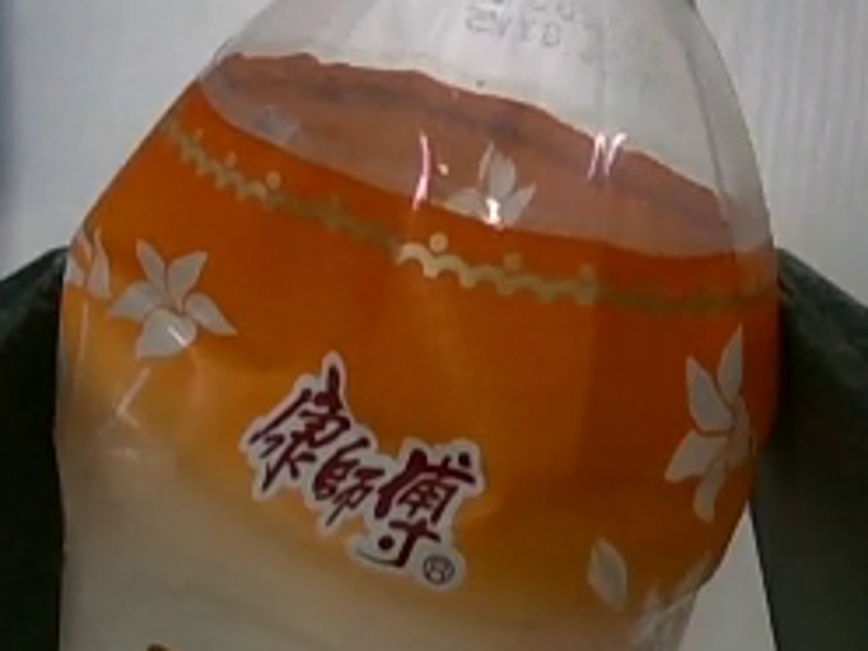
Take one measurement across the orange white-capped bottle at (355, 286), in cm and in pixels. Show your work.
True size ≈ 5.8 cm
Edge pixels: (72, 256), (775, 332)
Apparent size = √((775 - 72)² + (332 - 256)²) = 707 px
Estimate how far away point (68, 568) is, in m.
0.112
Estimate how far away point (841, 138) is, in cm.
24.8
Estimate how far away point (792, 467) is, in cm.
11.2
